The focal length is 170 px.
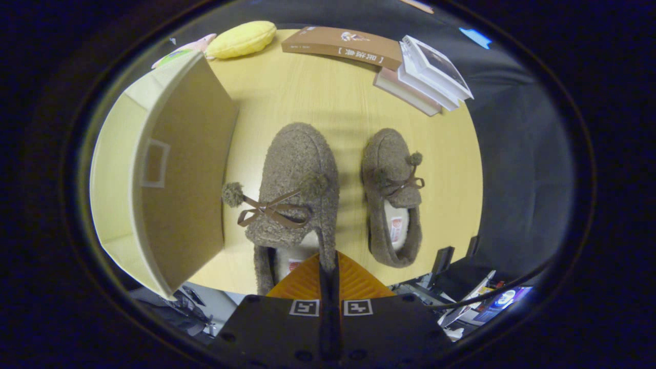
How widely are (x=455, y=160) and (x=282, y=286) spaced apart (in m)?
0.459

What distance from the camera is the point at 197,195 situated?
13.9 centimetres

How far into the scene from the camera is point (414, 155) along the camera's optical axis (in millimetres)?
193

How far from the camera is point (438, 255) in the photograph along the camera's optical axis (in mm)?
315

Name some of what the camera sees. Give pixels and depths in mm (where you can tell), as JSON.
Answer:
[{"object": "larger-looking slipper", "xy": [297, 169]}, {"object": "cream storage box", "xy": [154, 169]}, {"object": "wooden table", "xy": [317, 87], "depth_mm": 258}, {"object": "yellow plush toy", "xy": [242, 38]}, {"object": "brown book", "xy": [343, 47]}, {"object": "pink-green toy", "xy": [182, 48]}]

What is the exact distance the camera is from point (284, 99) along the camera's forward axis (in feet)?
0.792

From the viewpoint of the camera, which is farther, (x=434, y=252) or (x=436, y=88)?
(x=434, y=252)

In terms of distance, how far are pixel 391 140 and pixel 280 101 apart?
198 mm

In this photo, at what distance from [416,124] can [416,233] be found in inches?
10.46

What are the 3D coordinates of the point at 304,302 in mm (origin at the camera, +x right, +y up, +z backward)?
(-14, -62, -64)

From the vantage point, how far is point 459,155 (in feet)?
1.151

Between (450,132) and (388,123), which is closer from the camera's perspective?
(388,123)

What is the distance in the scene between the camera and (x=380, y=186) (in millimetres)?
207

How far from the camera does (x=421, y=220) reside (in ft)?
0.973

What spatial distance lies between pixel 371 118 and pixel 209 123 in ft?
0.875

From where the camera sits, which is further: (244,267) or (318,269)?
(244,267)

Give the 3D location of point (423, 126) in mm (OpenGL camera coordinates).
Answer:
(208, 170, -318)

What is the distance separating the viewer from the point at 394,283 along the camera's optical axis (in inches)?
11.14
